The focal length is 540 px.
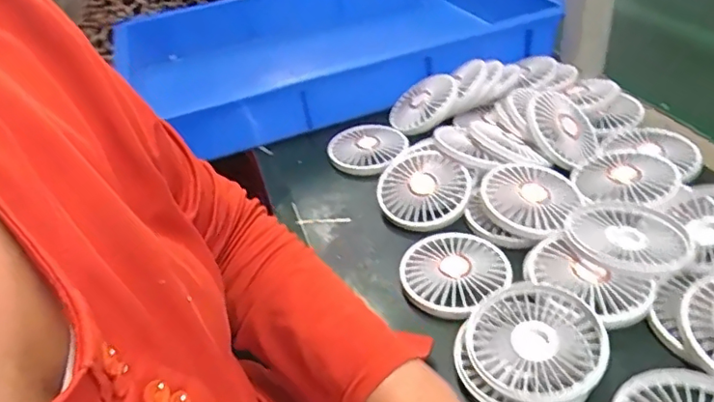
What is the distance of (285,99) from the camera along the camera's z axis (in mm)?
623

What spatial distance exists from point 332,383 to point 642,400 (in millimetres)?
197

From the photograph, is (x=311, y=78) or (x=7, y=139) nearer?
(x=7, y=139)

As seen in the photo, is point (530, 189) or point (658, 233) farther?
point (530, 189)

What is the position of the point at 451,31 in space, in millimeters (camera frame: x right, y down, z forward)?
(151, -272, 874)

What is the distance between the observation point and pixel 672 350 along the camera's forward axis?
0.373 m

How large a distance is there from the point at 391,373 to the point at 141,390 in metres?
0.151

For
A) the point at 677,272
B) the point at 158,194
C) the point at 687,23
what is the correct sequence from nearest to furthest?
the point at 158,194
the point at 677,272
the point at 687,23

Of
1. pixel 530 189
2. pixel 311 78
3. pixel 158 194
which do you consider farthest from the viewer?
pixel 311 78

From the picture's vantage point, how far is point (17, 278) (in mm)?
194

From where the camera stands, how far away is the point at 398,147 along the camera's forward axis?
1.990ft

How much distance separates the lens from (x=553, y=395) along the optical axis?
34.0 cm

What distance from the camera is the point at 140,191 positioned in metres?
0.278

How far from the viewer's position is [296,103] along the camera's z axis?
24.66 inches

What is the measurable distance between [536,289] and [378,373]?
145 millimetres

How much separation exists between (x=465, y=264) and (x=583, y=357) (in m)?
0.118

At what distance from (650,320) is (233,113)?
1.512ft

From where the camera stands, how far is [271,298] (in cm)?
36.0

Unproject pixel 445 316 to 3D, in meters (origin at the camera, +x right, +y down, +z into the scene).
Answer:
(0.068, 0.088, 0.417)

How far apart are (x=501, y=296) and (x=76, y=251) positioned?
0.955 ft

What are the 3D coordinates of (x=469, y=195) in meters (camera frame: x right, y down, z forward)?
(0.104, -0.005, 0.505)

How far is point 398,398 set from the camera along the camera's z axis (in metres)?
0.309

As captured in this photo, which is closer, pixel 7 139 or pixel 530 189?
pixel 7 139
